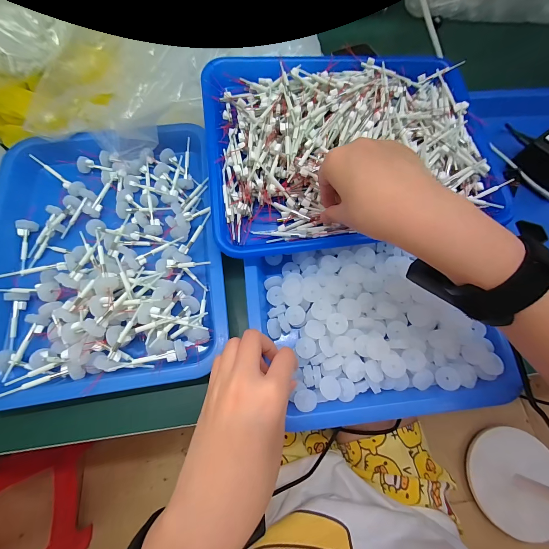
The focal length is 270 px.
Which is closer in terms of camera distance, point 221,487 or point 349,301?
point 221,487

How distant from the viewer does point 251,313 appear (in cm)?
27.7

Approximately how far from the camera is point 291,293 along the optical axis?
28.2cm

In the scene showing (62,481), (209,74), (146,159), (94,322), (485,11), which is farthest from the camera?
(62,481)

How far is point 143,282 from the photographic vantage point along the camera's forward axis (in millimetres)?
281

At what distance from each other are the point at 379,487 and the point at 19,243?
1.861ft

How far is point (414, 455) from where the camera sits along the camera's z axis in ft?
1.254

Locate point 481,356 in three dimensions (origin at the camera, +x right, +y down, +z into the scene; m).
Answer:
(0.204, 0.080, 0.264)

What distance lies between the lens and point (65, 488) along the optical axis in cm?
75.6

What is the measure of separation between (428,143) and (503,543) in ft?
3.946

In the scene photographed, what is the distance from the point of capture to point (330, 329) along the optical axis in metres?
0.267

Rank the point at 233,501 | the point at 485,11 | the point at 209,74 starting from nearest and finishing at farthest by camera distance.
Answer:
the point at 233,501 < the point at 209,74 < the point at 485,11

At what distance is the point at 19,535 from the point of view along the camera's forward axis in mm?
837

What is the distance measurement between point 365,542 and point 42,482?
1146 millimetres

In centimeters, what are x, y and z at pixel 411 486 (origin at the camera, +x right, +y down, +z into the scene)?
(18.7, 28.9, 36.5)

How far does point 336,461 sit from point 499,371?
0.265 metres

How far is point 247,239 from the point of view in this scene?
0.301m

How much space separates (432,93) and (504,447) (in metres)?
1.330

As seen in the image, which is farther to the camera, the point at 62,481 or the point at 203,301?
the point at 62,481

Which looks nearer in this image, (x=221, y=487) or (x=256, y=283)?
(x=221, y=487)

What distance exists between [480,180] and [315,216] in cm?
19.7

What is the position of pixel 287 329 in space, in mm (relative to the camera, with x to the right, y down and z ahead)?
(14, 58, 283)

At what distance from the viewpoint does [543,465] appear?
93.4 centimetres
